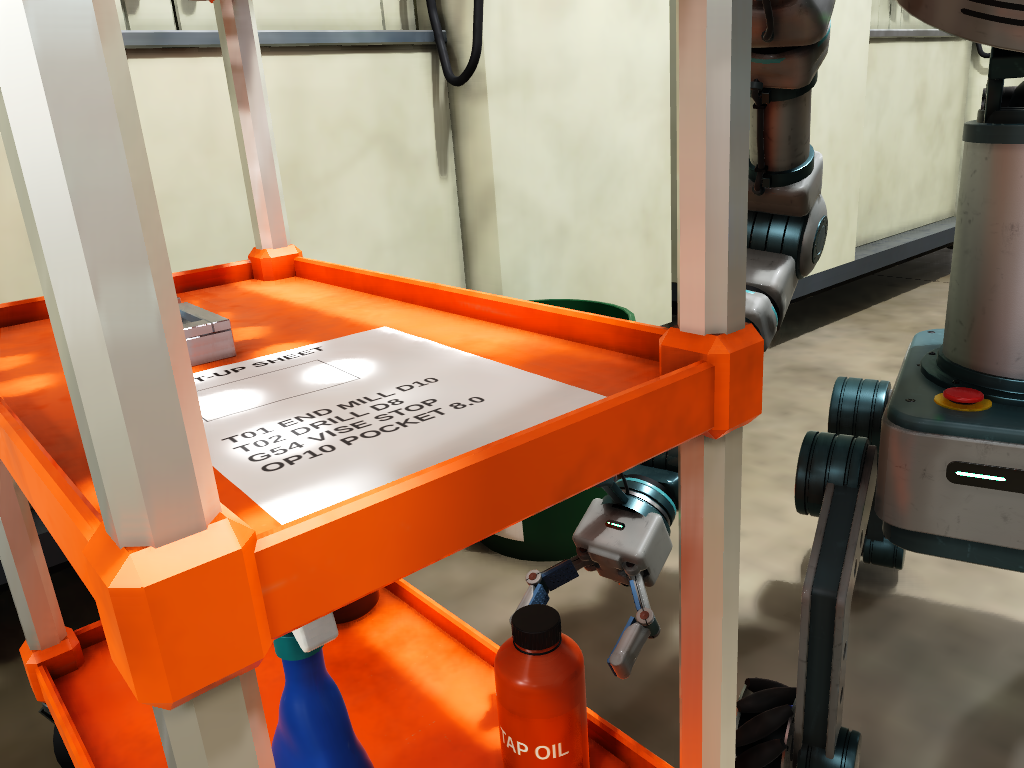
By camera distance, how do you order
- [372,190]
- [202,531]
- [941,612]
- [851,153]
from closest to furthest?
[202,531] < [941,612] < [372,190] < [851,153]

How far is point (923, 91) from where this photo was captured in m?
2.578

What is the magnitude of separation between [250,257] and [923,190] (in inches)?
98.58

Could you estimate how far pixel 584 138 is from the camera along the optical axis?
155.3 centimetres

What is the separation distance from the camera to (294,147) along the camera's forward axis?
1278mm

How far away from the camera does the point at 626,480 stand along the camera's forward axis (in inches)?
28.54

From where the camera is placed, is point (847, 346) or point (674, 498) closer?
point (674, 498)

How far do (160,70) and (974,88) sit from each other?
106.27 inches

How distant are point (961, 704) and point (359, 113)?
1.194 meters

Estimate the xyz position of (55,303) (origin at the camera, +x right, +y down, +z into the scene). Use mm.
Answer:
(-142, -25, 252)

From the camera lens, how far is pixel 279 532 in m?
0.308

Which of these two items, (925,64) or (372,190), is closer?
(372,190)

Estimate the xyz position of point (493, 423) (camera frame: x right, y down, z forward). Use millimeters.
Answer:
(-10, 22, 456)

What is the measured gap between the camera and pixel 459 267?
153.5 centimetres

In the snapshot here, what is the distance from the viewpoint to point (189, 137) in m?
1.173

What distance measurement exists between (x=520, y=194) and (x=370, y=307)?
0.790 meters

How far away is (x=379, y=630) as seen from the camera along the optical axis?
0.898m

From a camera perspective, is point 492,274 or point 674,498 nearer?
point 674,498

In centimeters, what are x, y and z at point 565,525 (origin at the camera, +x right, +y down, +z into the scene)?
(8.4, 22.2, 126.7)

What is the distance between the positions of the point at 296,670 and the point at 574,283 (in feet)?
3.872

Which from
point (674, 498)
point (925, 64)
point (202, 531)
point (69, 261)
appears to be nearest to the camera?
point (69, 261)

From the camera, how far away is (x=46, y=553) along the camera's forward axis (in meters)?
1.078

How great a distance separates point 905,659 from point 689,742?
0.574 metres
